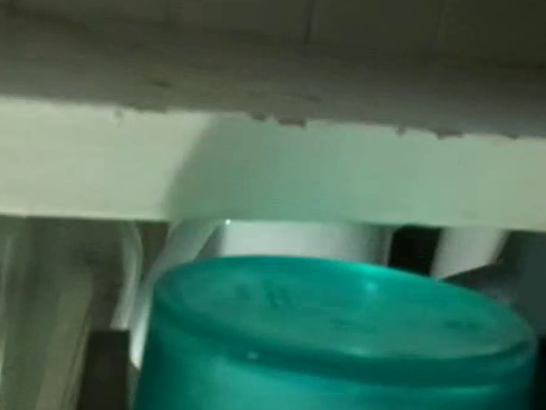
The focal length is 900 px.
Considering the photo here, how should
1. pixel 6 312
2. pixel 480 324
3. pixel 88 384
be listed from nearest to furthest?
pixel 88 384 → pixel 480 324 → pixel 6 312

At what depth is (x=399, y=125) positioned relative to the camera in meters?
0.189

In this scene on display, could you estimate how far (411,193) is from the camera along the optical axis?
0.627 ft

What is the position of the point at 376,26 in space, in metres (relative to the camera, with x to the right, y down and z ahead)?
(0.056, -0.100, 0.532)

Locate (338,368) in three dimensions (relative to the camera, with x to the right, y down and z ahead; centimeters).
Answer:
(1.0, 2.6, 14.5)

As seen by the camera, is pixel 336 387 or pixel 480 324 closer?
pixel 336 387

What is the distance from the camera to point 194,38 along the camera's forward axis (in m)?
0.420

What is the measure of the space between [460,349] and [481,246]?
175 millimetres

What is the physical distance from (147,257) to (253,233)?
0.039 metres

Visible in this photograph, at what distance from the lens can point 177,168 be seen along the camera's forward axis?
0.547 feet

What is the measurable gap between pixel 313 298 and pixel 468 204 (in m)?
0.046

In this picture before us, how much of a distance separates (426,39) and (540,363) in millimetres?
411

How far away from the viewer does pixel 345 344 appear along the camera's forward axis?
151mm

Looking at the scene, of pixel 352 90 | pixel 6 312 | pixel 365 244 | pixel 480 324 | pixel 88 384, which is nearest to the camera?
pixel 88 384

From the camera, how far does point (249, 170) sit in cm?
17.3

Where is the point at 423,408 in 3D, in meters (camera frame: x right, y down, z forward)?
(0.024, 0.032, 0.145)

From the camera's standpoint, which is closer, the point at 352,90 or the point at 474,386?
the point at 474,386

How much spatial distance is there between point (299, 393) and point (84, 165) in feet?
0.181

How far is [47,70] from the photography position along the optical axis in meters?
0.207

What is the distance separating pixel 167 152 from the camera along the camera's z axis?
165 millimetres

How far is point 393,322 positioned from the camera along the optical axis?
0.164m

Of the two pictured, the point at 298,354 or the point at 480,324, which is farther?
the point at 480,324

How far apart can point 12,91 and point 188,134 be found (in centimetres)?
3.3
